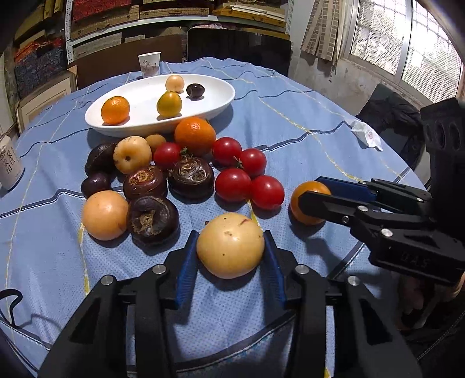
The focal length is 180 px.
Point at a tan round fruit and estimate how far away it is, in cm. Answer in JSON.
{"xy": [231, 242], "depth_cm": 9.4}
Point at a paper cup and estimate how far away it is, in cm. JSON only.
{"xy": [149, 62], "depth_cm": 38.4}
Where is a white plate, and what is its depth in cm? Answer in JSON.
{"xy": [142, 93], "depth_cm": 29.9}
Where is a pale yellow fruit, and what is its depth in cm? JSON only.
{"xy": [133, 152], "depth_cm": 15.0}
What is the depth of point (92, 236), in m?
0.114
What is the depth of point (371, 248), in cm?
7.1
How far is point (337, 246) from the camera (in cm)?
13.1
